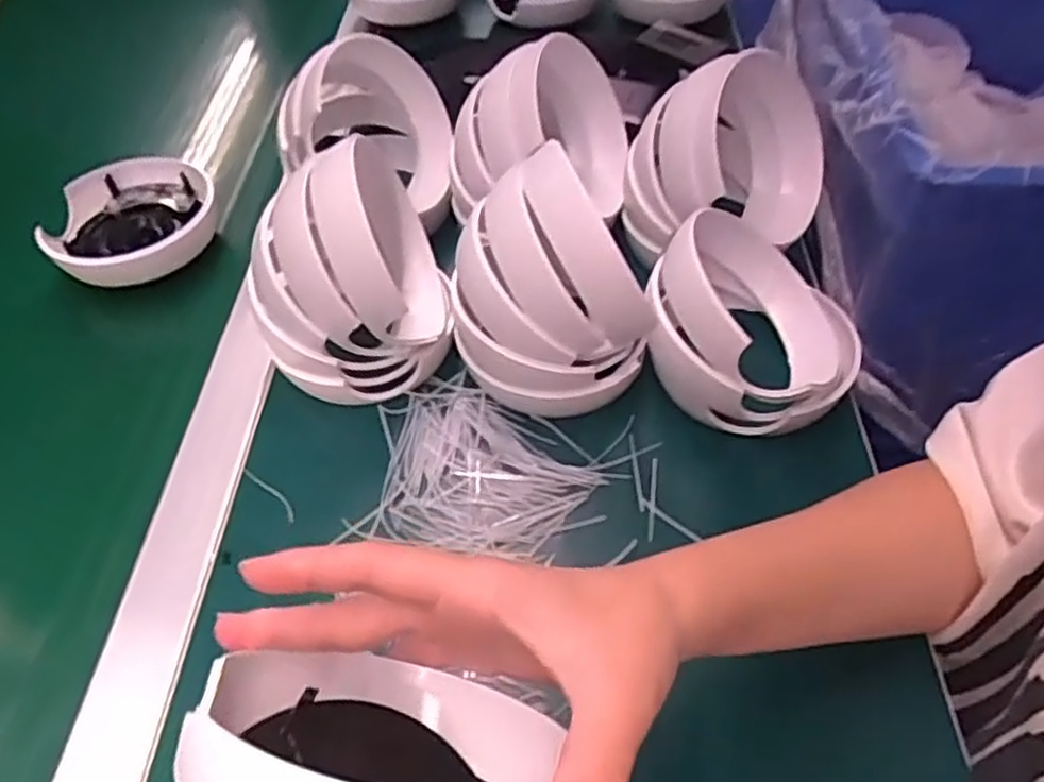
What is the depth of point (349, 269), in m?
0.396
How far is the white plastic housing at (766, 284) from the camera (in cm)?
44.0
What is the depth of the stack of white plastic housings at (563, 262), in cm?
43.1
